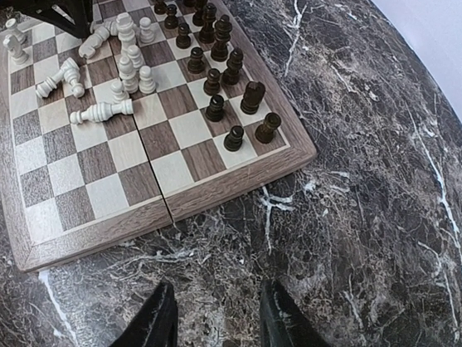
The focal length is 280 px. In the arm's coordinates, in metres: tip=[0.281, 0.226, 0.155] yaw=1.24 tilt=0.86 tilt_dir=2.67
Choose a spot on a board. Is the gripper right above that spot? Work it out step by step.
Board: pixel (86, 187)
Where the gripper would land: (192, 276)
Error right in the image ~ -0.091 m
Error up in the image ~ 0.068 m
Image right, in the arm's axes = (cos(yaw), sin(yaw)) = (cos(1.24), sin(1.24)) = (0.325, 0.946)
Image up, in the arm's axes = (-sin(yaw), cos(yaw)) = (-0.946, 0.325)
Move = error right * image right + error up * image up = -0.091 * (0.325, 0.946) + 0.068 * (-0.946, 0.325) = (-0.094, -0.064) m
Goal = tip + move = (0.281, 0.226) + (-0.094, -0.064) = (0.187, 0.162) m
Distance to move = sqrt((-0.094)**2 + (-0.064)**2) = 0.114 m
Lined up (within 0.02 m)? 0.114 >= 0.02, so no
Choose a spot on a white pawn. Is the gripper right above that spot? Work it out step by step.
White pawn: pixel (147, 36)
Where the gripper would land: (192, 276)
Error right in the image ~ -0.056 m
Error up in the image ~ 0.225 m
Image right, in the arm's axes = (cos(yaw), sin(yaw)) = (cos(1.24), sin(1.24)) = (0.325, 0.946)
Image up, in the arm's axes = (-sin(yaw), cos(yaw)) = (-0.946, 0.325)
Move = error right * image right + error up * image up = -0.056 * (0.325, 0.946) + 0.225 * (-0.946, 0.325) = (-0.231, 0.020) m
Goal = tip + move = (0.281, 0.226) + (-0.231, 0.020) = (0.050, 0.246) m
Distance to move = sqrt((-0.231)**2 + 0.020**2) = 0.232 m
Lined up (within 0.02 m)? 0.232 >= 0.02, so no
